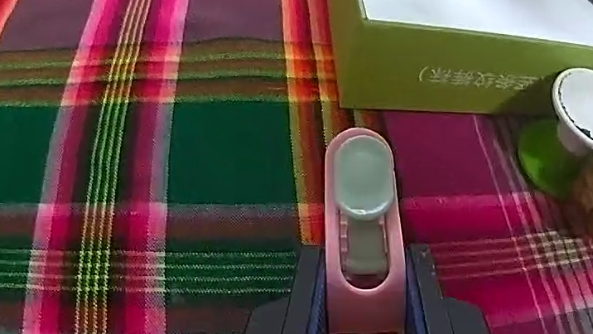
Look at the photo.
* **length of the small pink gadget seen at (365, 246) (m):** 0.051
* **breadth of the small pink gadget seen at (365, 246) (m):** 0.017
* **viewer distance to the small pink gadget seen at (365, 246) (m):** 0.114
